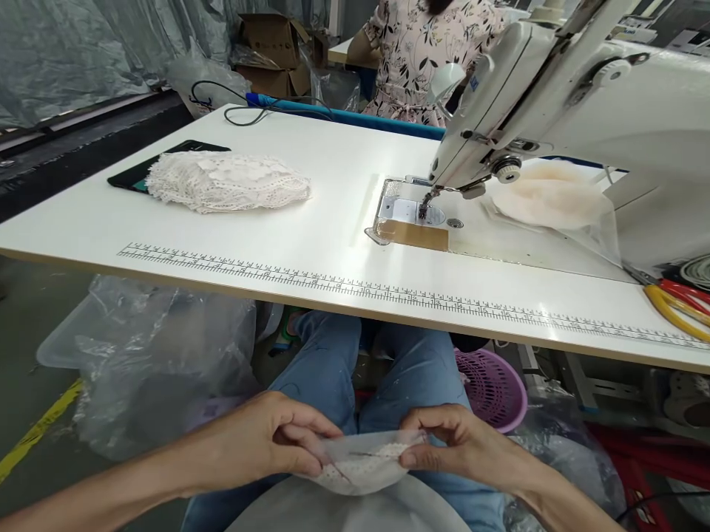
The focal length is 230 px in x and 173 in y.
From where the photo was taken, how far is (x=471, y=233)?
32.6 cm

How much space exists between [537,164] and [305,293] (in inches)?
17.75

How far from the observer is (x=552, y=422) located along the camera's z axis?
2.501 feet

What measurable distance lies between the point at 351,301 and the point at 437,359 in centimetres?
28.0

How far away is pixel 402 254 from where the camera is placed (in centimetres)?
28.2

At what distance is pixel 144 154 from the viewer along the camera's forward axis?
0.327m

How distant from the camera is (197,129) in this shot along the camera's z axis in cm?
39.2

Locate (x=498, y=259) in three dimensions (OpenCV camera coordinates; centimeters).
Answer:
(18.7, -1.1, 30.3)

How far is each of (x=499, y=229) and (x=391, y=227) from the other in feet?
0.532

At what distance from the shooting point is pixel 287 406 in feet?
0.629

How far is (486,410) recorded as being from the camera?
2.635 ft

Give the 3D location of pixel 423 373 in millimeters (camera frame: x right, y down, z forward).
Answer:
(116, 245, 401)

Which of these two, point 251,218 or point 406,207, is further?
point 406,207

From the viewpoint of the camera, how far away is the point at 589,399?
91.2cm

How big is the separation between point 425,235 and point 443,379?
316mm

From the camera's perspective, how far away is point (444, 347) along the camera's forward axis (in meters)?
0.420

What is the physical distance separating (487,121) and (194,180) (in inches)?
11.68

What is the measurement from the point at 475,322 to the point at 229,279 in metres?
0.257

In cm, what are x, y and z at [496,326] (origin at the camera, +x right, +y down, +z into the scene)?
(14.5, 8.2, 23.9)
